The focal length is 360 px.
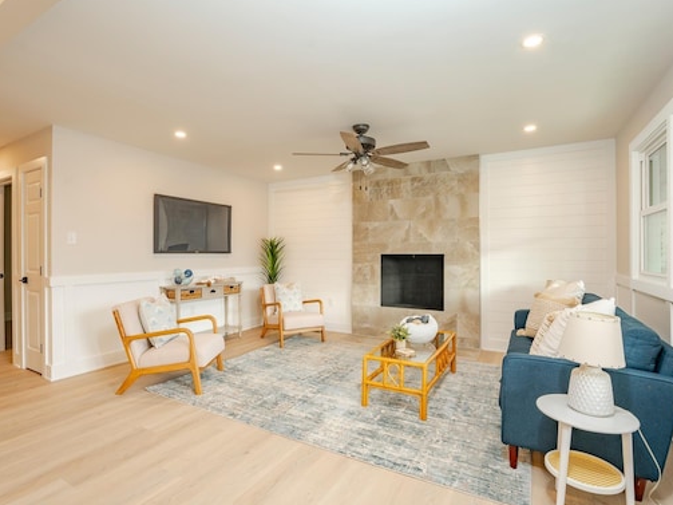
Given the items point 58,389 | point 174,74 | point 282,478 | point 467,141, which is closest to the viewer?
point 282,478

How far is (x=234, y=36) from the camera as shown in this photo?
2.11m

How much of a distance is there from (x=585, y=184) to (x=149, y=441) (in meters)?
5.04

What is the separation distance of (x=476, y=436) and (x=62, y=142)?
4521 millimetres

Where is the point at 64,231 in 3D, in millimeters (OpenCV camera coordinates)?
(-2766, -216, 3523)

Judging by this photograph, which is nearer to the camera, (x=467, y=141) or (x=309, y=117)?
(x=309, y=117)

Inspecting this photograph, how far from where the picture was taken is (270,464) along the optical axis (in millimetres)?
2136

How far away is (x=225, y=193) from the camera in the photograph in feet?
18.0

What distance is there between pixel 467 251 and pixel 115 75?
14.0ft

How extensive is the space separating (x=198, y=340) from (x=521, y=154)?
4.35 metres

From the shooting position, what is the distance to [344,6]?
188 cm

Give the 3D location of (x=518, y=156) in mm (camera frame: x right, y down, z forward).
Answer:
(2269, -1206, 4664)

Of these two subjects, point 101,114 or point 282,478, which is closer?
point 282,478

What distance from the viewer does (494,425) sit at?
8.72 ft

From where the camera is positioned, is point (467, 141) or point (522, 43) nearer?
point (522, 43)

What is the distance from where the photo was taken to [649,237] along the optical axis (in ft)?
11.1

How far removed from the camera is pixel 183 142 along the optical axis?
4.08m

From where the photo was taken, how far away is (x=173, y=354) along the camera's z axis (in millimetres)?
3142

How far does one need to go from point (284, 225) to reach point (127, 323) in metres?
3.44

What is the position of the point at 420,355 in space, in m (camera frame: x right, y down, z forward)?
(0.80, 0.99, 3.51)

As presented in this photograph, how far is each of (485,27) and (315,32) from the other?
3.15 ft

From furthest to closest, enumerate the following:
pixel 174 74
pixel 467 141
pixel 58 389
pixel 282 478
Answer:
1. pixel 467 141
2. pixel 58 389
3. pixel 174 74
4. pixel 282 478

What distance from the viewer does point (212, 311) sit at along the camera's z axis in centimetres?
522
